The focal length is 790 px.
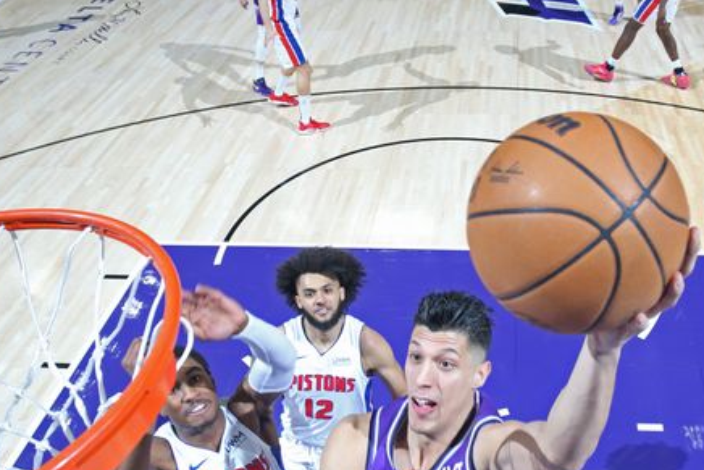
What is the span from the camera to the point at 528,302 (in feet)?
6.76

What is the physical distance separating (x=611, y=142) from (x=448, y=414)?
858 mm

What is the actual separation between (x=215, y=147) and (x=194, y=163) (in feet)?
1.01

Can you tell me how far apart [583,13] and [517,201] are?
8091mm

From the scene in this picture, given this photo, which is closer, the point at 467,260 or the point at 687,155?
the point at 467,260

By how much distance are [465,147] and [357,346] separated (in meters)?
3.77

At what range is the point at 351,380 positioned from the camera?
3276 millimetres

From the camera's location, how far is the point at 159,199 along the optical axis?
252 inches

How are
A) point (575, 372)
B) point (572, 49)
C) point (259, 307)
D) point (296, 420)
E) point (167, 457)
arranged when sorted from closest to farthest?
point (575, 372) → point (167, 457) → point (296, 420) → point (259, 307) → point (572, 49)

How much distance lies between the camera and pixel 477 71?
811cm

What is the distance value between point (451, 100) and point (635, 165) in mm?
5618

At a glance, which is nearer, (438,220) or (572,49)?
(438,220)

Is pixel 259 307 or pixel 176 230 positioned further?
pixel 176 230

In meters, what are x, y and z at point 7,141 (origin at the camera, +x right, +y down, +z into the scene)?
(-3.01, -0.81, 7.47)

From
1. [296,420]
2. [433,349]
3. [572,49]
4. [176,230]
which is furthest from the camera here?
[572,49]

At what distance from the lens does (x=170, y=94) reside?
26.8ft

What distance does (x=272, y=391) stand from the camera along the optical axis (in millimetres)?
2886

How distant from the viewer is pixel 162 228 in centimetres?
601

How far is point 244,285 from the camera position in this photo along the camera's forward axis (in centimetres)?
525

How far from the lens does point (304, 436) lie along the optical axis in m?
3.34

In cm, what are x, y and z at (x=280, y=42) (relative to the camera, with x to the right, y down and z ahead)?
(-59, -163, 697)

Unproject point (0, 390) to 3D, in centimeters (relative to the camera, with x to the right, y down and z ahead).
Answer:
(-197, 89, 473)

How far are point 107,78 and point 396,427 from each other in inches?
287
